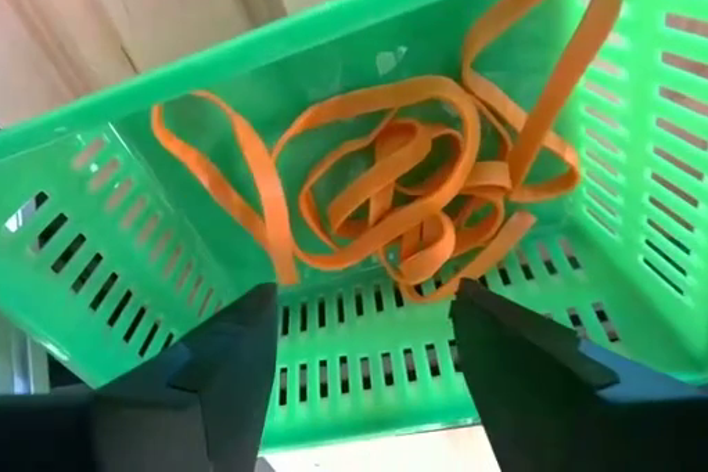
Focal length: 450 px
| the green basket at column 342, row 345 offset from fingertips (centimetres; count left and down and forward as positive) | [+1, +4, +3] |
